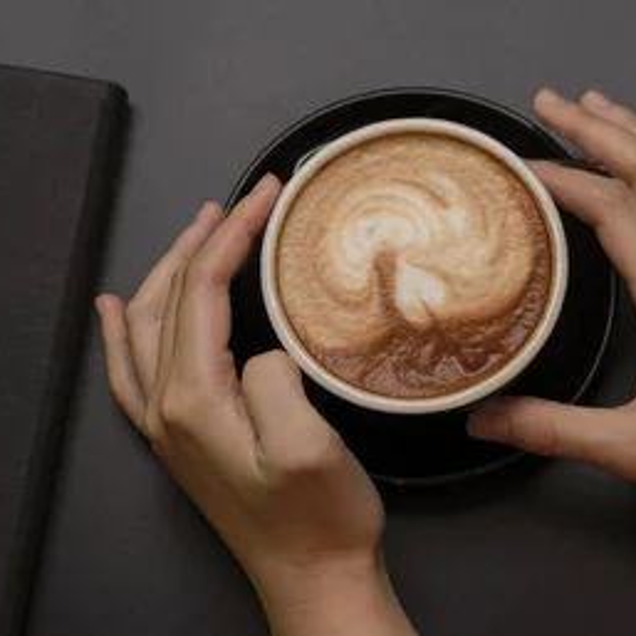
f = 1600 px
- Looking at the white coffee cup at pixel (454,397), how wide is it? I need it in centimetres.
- 9.7cm
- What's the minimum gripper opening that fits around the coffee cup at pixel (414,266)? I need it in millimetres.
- It measures about 99mm.
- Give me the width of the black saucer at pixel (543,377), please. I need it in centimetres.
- About 13.8cm.
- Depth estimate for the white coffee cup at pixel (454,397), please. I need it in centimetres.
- Somewhere near 50.7cm.
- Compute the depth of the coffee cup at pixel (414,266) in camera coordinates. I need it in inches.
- It's 20.5in away.
